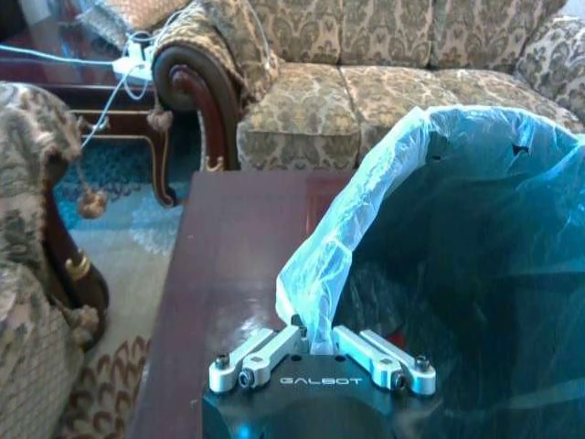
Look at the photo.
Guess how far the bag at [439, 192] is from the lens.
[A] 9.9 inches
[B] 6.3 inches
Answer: [A] 9.9 inches
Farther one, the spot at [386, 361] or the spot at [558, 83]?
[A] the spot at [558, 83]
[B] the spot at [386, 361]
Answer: [A] the spot at [558, 83]
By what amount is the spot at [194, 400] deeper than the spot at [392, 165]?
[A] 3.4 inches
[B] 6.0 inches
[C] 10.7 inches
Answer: [C] 10.7 inches
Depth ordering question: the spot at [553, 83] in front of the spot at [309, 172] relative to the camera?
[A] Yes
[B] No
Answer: [B] No
